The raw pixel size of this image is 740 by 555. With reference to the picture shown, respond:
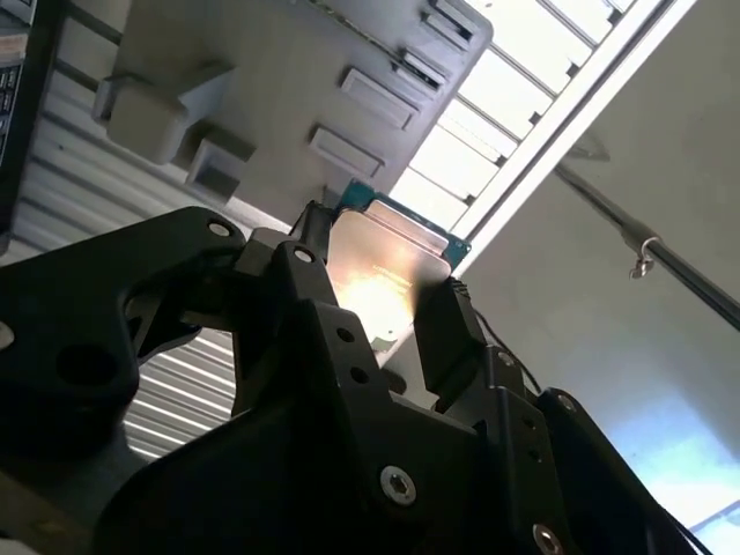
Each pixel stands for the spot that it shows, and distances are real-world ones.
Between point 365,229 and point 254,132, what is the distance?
24.3cm

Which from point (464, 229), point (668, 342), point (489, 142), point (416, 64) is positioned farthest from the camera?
point (668, 342)

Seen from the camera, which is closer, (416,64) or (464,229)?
(416,64)

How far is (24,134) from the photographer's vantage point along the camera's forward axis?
1.085 ft

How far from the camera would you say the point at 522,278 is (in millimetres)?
1424

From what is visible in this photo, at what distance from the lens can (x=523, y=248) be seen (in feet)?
4.48

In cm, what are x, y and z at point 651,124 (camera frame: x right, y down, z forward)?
(73.7, -39.8, 118.2)

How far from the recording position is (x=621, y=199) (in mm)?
1292

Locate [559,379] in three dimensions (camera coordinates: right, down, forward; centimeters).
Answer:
(69.2, 37.6, 166.0)

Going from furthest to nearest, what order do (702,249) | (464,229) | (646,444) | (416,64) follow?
(646,444)
(702,249)
(464,229)
(416,64)

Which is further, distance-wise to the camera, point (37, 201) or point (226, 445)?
point (37, 201)

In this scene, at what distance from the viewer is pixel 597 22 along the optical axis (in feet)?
1.04

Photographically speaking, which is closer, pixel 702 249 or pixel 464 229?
pixel 464 229

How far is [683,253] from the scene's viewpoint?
4.568ft

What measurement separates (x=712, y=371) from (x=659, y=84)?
3.681 ft

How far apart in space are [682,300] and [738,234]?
0.25m

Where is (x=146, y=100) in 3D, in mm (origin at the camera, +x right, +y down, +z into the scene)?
(-100, -79, 203)

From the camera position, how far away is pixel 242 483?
2.43 inches

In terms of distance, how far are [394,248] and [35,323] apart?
9.7 centimetres

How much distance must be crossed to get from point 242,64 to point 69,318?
0.988ft

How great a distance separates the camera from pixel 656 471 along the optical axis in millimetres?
1965

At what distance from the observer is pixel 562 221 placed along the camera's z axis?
132.3cm
